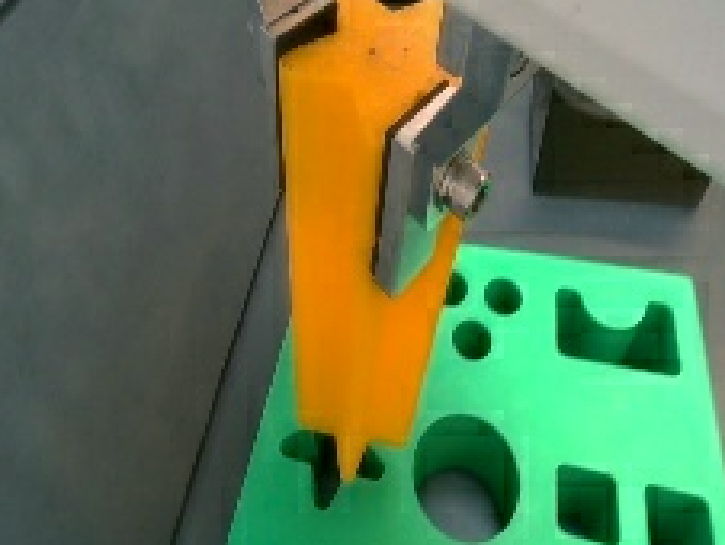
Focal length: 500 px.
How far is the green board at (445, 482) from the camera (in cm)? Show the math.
Real size ≈ 23.2 cm
Edge pixels: (245, 482), (723, 482)
Size in pixels = 723 − 245 = 478 px
Distance from the camera = focal length × real size / size in pixels = 500 × 23.2 / 478 = 24.3 cm
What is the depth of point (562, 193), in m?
0.401
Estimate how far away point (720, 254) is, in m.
0.355
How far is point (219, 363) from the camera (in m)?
0.357
